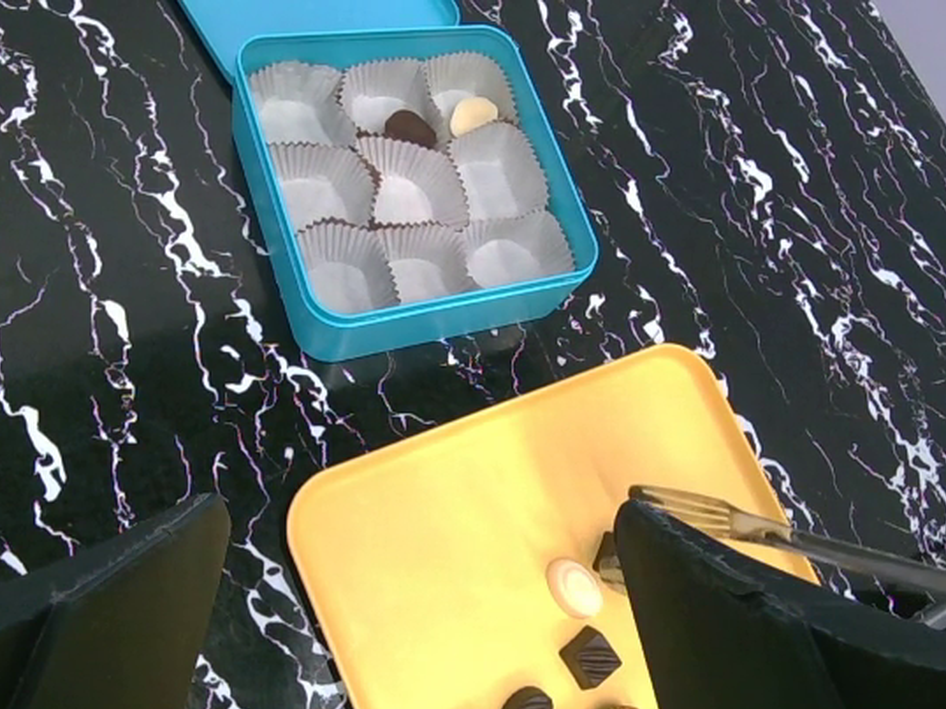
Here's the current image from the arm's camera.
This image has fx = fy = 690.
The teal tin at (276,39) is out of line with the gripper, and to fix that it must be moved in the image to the right.
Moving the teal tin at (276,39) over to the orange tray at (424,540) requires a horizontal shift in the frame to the right.
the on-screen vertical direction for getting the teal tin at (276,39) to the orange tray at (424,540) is down
